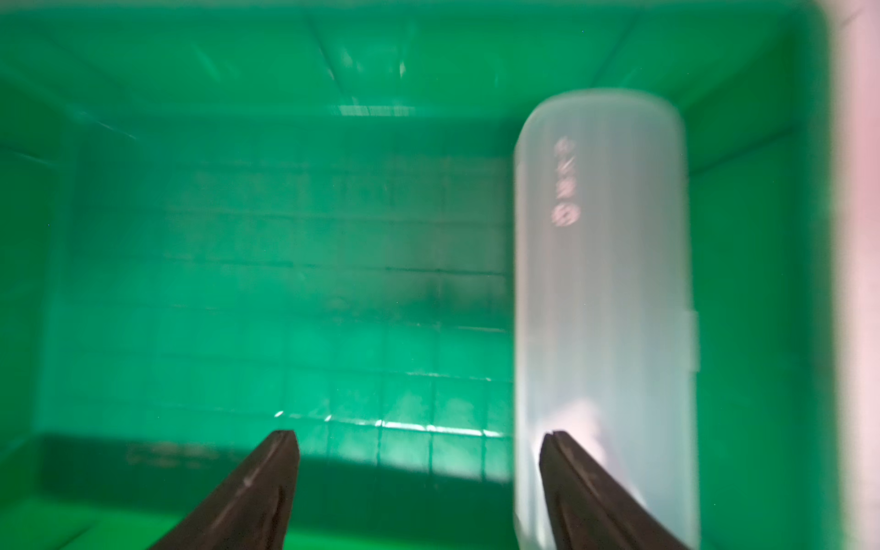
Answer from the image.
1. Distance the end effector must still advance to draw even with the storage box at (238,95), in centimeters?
12.5 cm
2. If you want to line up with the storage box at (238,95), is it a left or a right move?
Left
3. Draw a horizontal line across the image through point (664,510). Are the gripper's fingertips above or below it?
Above
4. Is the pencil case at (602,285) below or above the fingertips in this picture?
Above
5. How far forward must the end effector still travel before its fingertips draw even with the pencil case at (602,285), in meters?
0.067 m
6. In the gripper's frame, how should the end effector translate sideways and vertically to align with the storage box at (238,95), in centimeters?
10.5 cm to the left, then 9.5 cm up
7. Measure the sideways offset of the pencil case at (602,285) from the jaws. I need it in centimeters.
8.1 cm to the right
